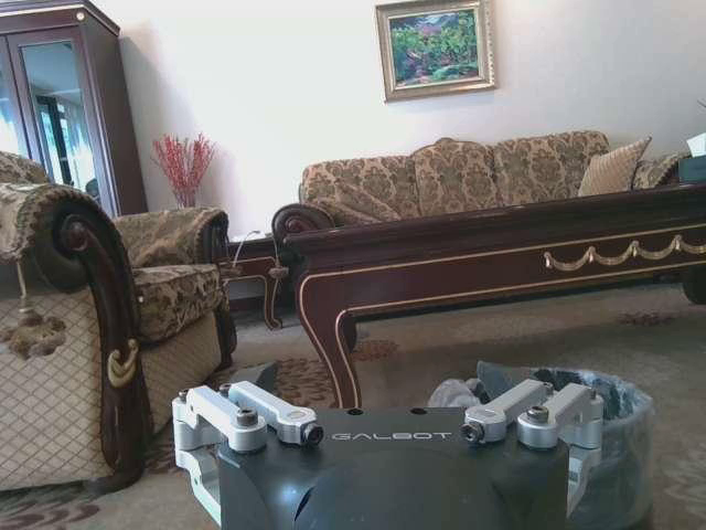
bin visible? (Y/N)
Y.
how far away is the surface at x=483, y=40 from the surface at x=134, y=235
8.8 feet.
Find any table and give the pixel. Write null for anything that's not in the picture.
x=496, y=248
